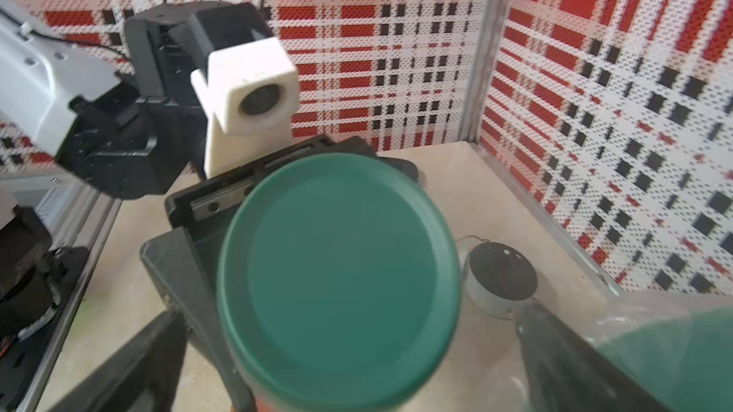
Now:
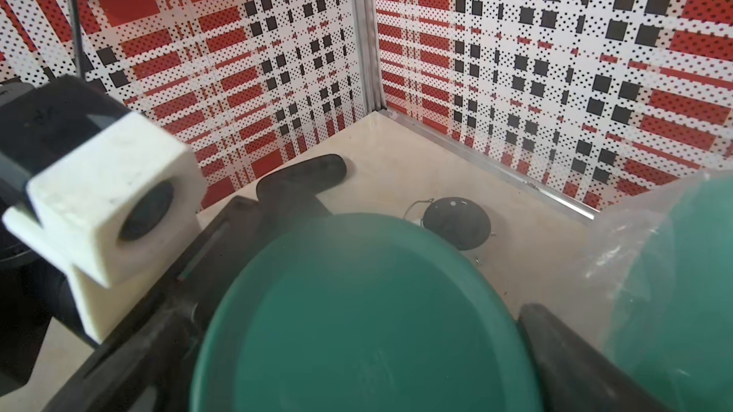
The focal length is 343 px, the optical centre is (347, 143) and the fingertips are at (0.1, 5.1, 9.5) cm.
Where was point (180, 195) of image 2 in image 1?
[282, 100]
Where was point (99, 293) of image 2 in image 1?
[219, 137]
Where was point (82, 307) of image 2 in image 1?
[208, 145]
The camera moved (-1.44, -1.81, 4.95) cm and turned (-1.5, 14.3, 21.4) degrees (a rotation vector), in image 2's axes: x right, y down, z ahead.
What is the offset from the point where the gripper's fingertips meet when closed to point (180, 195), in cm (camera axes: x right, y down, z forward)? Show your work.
Match in image 1: (282, 100)
Lens distortion: small, but non-square pixels can throw off triangulation
Estimated depth ≈ 9.7 cm
Right of the camera = (x - centre x) * depth / focal length = (180 - 347) * 9.7 / 343 = -4.7 cm
Down from the camera = (y - centre y) * depth / focal length = (195 - 143) * 9.7 / 343 = 1.5 cm
Offset = (right, down, depth) - fingertips = (-4.7, 1.5, 9.7) - (0.1, 5.1, 9.5) = (-4.8, -3.6, 0.2) cm
If I closed now, would that point be between the fingertips? no
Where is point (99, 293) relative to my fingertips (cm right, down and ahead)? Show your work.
Match in image 1: (219, 137)
Lens distortion: small, but non-square pixels can throw off triangulation
Estimated depth ≈ 10.6 cm
Right of the camera ≈ -7.7 cm
Down from the camera ≈ 4.3 cm
Offset = (right, down, depth) - fingertips = (-7.7, 4.3, 10.6) - (0.1, 5.1, 9.5) = (-7.8, -0.8, 1.1) cm
If I closed now, would that point be between the fingertips? no
